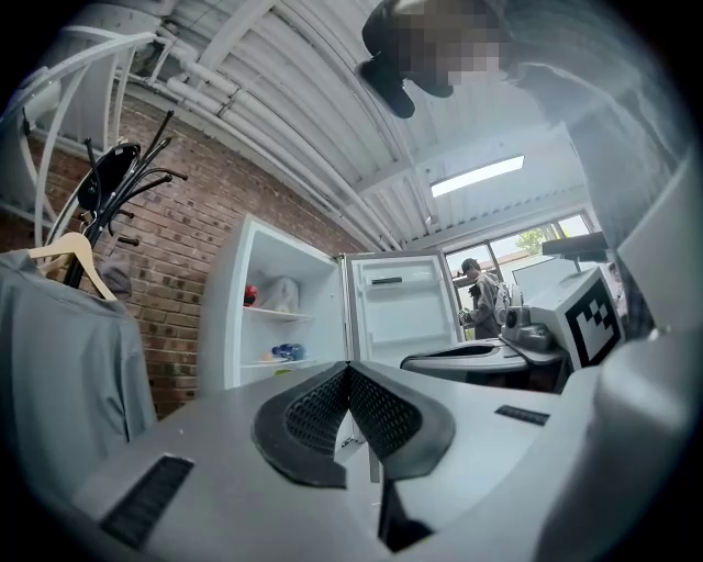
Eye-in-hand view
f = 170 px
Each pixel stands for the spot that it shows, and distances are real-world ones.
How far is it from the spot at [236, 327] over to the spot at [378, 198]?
226.3 centimetres

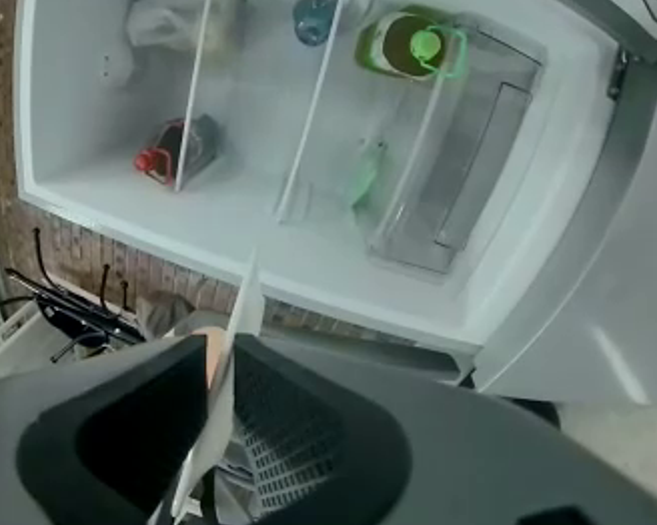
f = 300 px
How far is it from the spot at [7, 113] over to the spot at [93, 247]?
70.1 centimetres

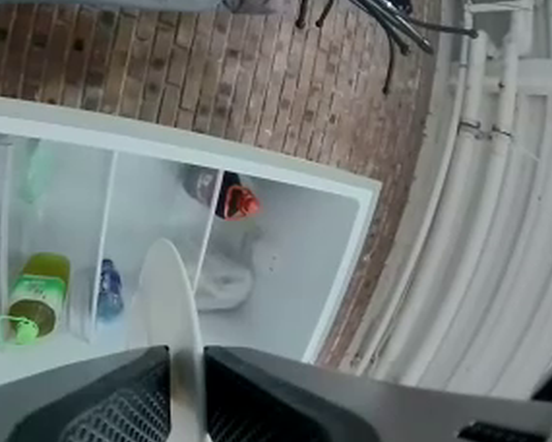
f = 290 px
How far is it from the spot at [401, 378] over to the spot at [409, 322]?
30.9 centimetres

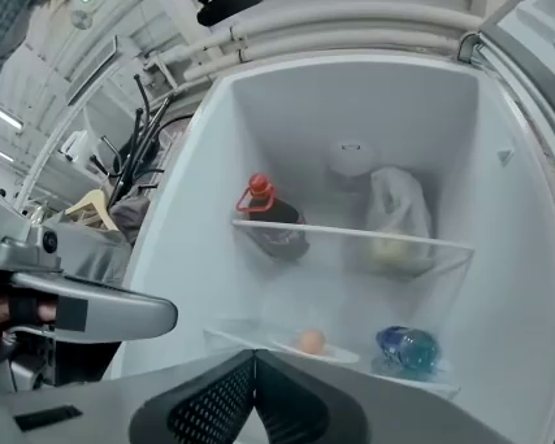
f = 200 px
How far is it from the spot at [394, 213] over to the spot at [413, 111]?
19.6 centimetres

